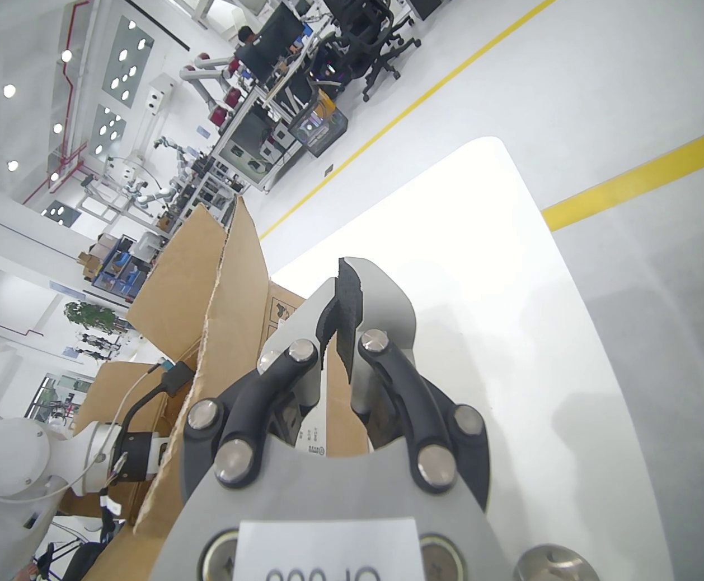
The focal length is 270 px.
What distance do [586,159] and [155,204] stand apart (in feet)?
21.57

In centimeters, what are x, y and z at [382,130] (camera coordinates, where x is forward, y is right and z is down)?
(212.7, 22.7, -128.6)

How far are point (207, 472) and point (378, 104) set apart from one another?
9.744ft

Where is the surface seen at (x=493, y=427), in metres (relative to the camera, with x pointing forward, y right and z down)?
(0.239, 0.123, 0.122)

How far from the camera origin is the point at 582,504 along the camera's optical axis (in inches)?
7.01

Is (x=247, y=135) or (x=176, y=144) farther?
(x=176, y=144)

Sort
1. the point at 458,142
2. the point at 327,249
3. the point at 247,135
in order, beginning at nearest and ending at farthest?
1. the point at 327,249
2. the point at 458,142
3. the point at 247,135

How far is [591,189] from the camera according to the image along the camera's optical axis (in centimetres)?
86.3

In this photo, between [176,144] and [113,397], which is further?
[176,144]

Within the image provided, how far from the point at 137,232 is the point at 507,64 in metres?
6.79

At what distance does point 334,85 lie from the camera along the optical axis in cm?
334.3

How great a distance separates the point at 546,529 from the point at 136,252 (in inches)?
251.17

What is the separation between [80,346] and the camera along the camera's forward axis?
17.522ft

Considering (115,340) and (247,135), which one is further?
(115,340)

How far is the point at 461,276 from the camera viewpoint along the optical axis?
327 mm

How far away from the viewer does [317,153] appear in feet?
9.53

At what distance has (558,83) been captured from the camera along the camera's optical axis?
1129mm

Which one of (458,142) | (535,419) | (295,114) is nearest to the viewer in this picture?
(535,419)

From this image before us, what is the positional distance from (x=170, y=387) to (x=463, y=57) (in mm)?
2475

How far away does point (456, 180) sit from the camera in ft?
1.32

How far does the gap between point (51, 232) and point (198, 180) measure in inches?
116.08

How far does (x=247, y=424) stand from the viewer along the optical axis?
2.49 inches

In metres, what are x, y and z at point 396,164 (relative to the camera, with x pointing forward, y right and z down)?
(1.751, 0.274, -0.819)
